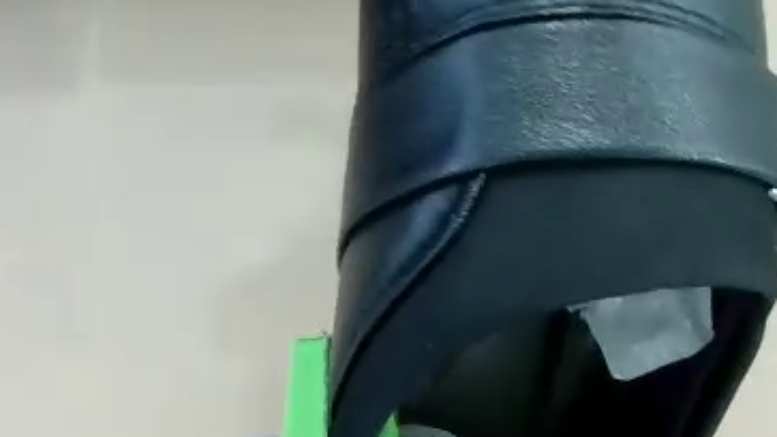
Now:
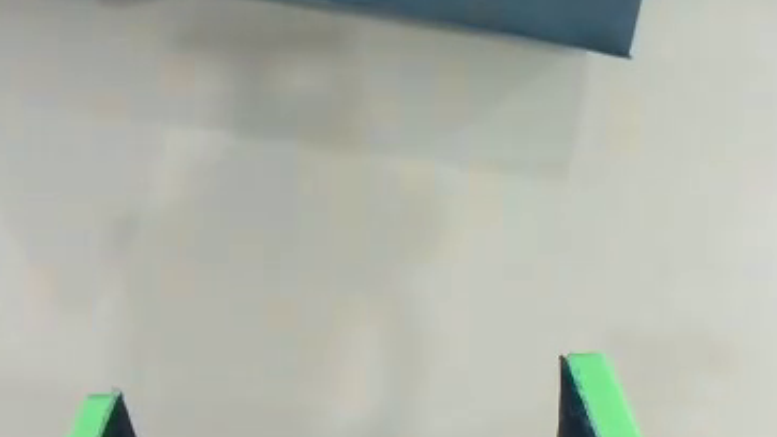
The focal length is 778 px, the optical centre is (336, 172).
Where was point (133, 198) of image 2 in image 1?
[78, 165]
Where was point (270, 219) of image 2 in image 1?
[218, 165]
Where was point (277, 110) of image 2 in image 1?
[208, 51]
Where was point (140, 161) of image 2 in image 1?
[80, 127]
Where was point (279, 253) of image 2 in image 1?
[232, 201]
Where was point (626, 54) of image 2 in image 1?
out of view
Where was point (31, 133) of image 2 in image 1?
out of view
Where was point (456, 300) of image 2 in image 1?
hidden
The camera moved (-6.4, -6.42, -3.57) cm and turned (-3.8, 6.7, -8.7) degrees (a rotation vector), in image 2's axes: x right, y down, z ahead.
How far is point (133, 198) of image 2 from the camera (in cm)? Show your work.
In image 1: (78, 165)
Lens distortion: too large to triangulate
Estimated depth: about 39.3 cm
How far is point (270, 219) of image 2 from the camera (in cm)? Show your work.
In image 1: (218, 165)
Lens distortion: small
Without the rotation = (218, 165) rotated by (3.8, -6.7, 8.7) degrees = (129, 87)
Disparity in x = 129 - 270 = -141 px
Pixels from centre = 129 - 336 = -207 px
Depth = (focal length * move right - pixels from centre * move ahead) / disparity = (778 * (-6.4) - (-207) * (-3.57)) / (-141) = (-4979.2 - 738.99) / (-141) = -5718.19 / (-141) = 40.6 cm
